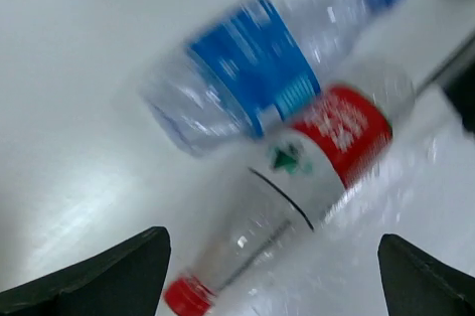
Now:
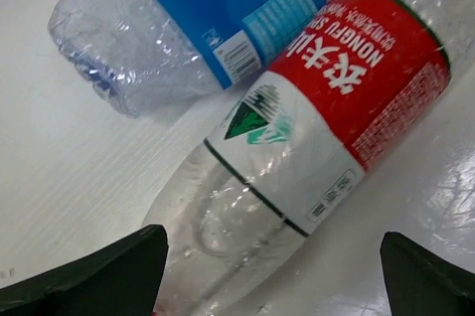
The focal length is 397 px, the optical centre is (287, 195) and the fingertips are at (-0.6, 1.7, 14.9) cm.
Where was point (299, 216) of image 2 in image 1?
[313, 218]
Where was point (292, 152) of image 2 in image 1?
[313, 180]
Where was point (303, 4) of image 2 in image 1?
[306, 87]
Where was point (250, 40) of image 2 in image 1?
[277, 110]
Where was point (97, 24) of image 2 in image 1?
[179, 94]
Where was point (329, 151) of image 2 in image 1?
[333, 181]
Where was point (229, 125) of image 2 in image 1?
[273, 161]
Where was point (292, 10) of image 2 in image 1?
[300, 91]
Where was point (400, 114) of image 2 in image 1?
[367, 162]
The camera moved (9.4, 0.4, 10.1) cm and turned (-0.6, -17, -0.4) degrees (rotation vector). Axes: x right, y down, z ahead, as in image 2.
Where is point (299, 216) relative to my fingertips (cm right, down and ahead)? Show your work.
In image 1: (313, 218)
Lens distortion: small
Without the rotation = (313, 218) rotated by (0.6, 17, 0.4) degrees = (437, 216)
Disparity in x = 437 - 299 = 138 px
Pixels from centre = 437 - 287 = 150 px
Depth = (focal length * move right - pixels from centre * move ahead) / disparity = (397 * 9.4 - 150 * 10.1) / 138 = (3731.8 - 1515) / 138 = 2216.8 / 138 = 16.1 cm
Right of the camera = (x - centre x) * depth / focal length = (299 - 287) * 16.1 / 397 = 0.5 cm
Down from the camera = (y - centre y) * depth / focal length = (216 - 195) * 16.1 / 397 = 0.9 cm
Offset = (right, down, depth) - fingertips = (0.5, 0.9, 16.1) - (-0.6, 1.7, 14.9) = (1.1, -0.8, 1.2) cm
Is that point where the fingertips would close? maybe
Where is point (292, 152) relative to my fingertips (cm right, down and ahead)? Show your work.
In image 1: (313, 180)
Lens distortion: small
Without the rotation = (313, 180) rotated by (0.6, 17, 0.4) degrees = (438, 175)
Disparity in x = 438 - 292 = 146 px
Pixels from centre = 438 - 287 = 151 px
Depth = (focal length * move right - pixels from centre * move ahead) / disparity = (397 * 9.4 - 151 * 10.1) / 146 = (3731.8 - 1525.1) / 146 = 2206.7 / 146 = 15.1 cm
Right of the camera = (x - centre x) * depth / focal length = (292 - 287) * 15.1 / 397 = 0.2 cm
Down from the camera = (y - centre y) * depth / focal length = (152 - 195) * 15.1 / 397 = -1.6 cm
Offset = (right, down, depth) - fingertips = (0.2, -1.6, 15.1) - (-0.6, 1.7, 14.9) = (0.8, -3.3, 0.2) cm
Is that point where the fingertips would close? no
